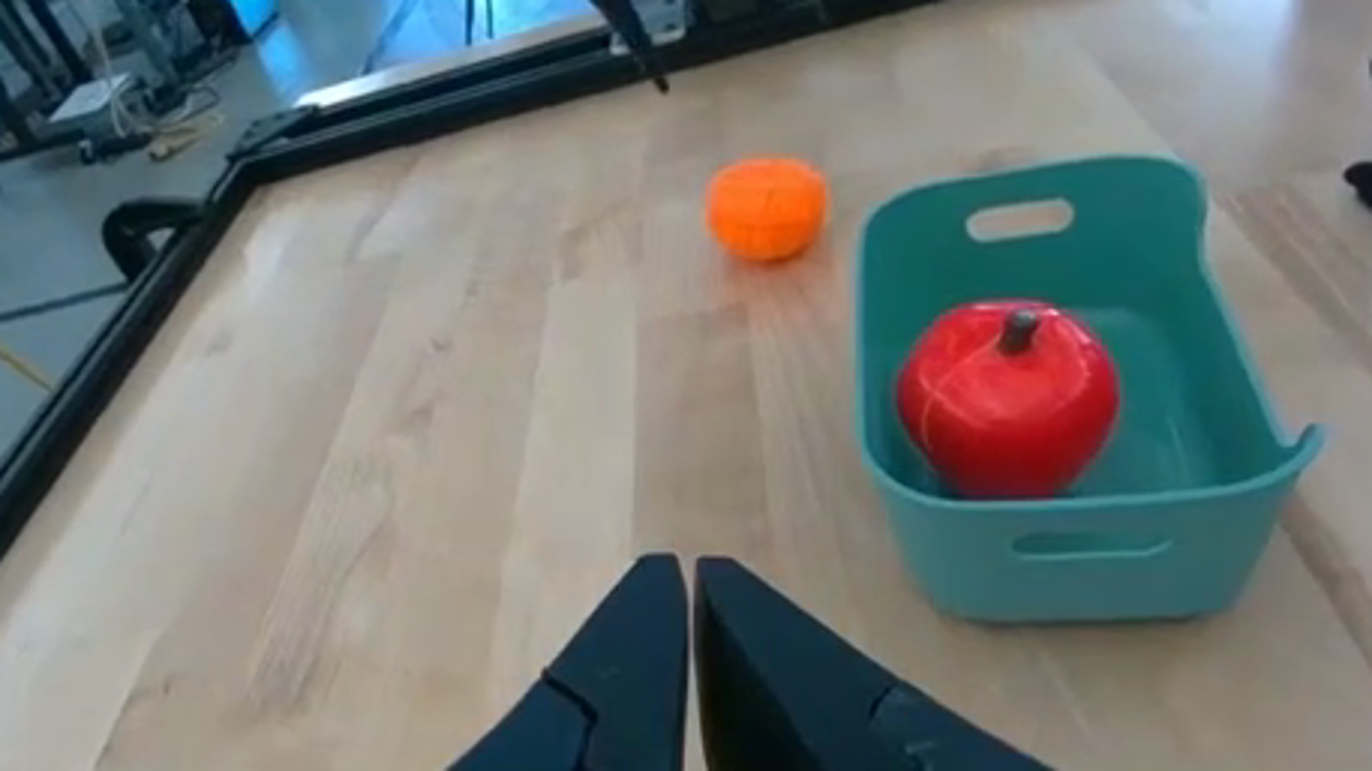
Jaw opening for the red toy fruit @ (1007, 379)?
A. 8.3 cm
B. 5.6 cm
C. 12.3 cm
B. 5.6 cm
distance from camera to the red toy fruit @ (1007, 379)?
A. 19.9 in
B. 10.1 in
B. 10.1 in
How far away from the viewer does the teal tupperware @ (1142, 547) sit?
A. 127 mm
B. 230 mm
B. 230 mm
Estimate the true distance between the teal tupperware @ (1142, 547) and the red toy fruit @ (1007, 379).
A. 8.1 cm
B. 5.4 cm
B. 5.4 cm
